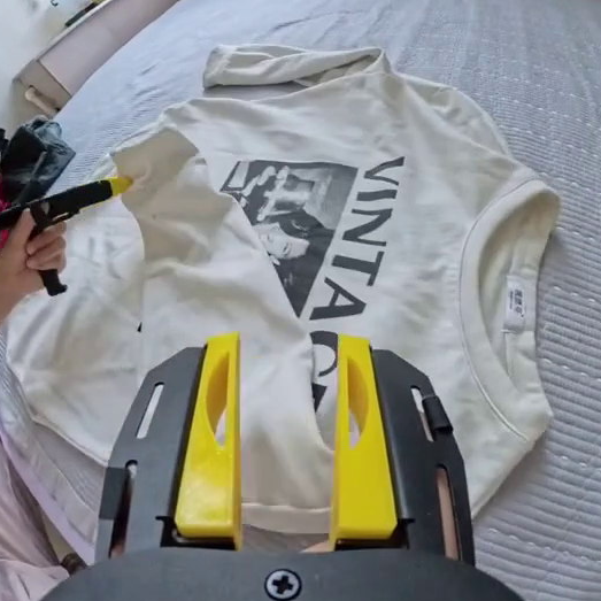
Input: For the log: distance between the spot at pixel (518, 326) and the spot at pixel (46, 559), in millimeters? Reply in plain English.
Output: A straight line from the spot at pixel (518, 326) to the spot at pixel (46, 559) would be 704 millimeters long.
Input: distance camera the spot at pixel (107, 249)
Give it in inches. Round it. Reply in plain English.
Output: Along the camera's viewing axis, the spot at pixel (107, 249) is 14 inches out.
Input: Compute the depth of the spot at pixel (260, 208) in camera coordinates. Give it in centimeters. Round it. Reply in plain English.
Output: From the viewpoint of this photo, the spot at pixel (260, 208) is 31 centimeters away.
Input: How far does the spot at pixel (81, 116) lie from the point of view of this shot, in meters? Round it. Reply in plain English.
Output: In camera coordinates, the spot at pixel (81, 116) has a depth of 0.70 meters.
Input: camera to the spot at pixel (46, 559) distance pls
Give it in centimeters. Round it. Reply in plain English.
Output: The estimated depth of the spot at pixel (46, 559) from the camera is 31 centimeters.
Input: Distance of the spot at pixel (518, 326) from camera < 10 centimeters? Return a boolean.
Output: False
